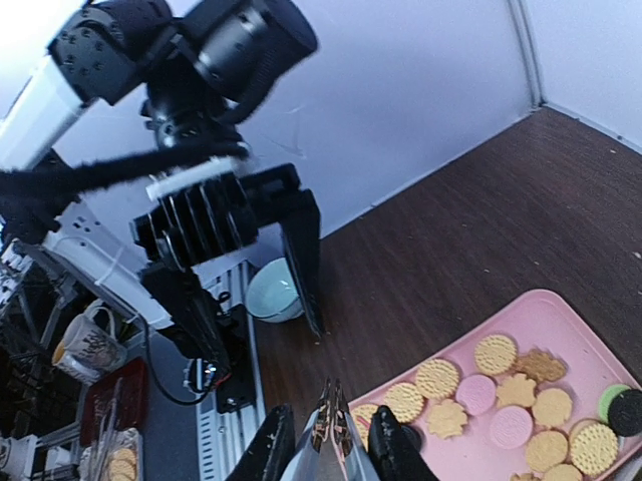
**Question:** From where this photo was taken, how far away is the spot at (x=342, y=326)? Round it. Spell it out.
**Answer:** eighteen inches

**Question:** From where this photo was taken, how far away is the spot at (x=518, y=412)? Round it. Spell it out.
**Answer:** ten inches

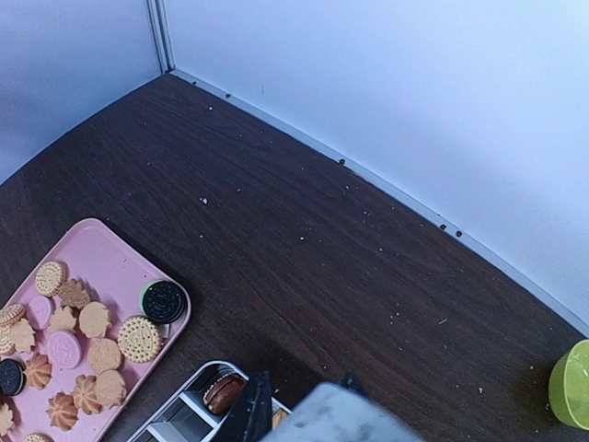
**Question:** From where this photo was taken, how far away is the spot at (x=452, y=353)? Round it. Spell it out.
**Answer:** twelve inches

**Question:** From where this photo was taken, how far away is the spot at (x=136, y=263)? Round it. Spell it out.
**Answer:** thirteen inches

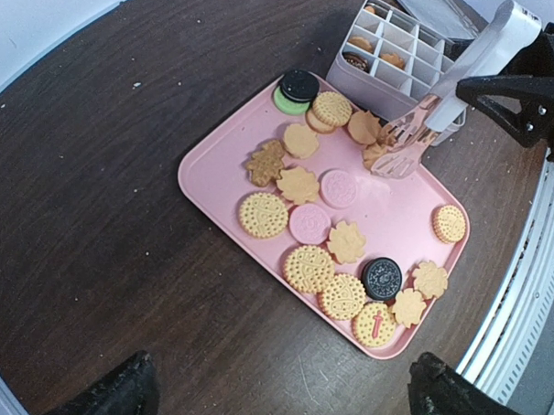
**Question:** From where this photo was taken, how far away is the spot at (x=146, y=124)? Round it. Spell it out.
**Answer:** thirteen inches

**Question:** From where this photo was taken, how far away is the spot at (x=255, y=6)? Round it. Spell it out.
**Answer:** sixteen inches

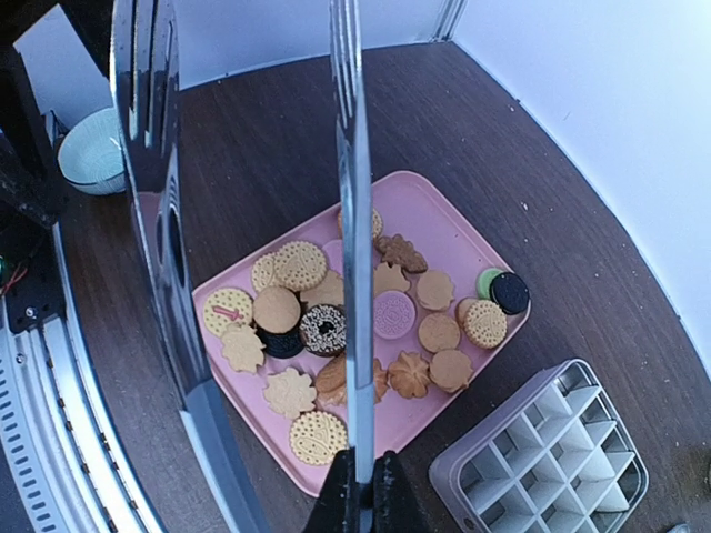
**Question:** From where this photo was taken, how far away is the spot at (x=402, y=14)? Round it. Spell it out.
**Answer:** twenty-three inches

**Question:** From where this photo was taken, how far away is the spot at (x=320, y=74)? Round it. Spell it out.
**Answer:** twenty inches

